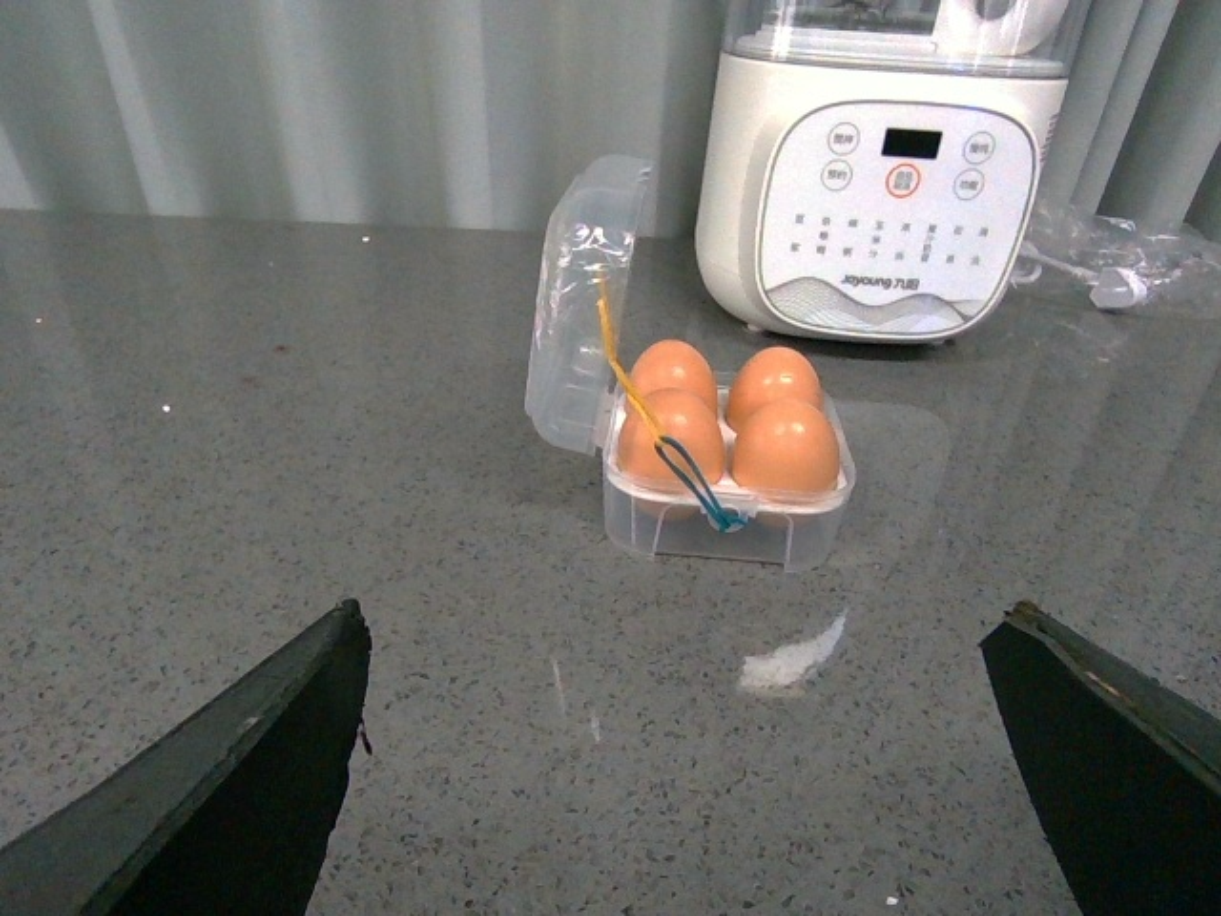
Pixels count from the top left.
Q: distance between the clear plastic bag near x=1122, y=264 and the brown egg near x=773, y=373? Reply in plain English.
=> The distance from the clear plastic bag near x=1122, y=264 to the brown egg near x=773, y=373 is 17.6 inches.
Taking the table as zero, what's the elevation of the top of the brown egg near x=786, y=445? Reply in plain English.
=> The top of the brown egg near x=786, y=445 is 2.3 inches above the table.
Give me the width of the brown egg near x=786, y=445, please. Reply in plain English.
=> To fit around the brown egg near x=786, y=445, the fingers should spread 1.5 inches.
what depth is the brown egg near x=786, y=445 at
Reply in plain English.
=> The estimated depth of the brown egg near x=786, y=445 from the camera is 11.4 inches.
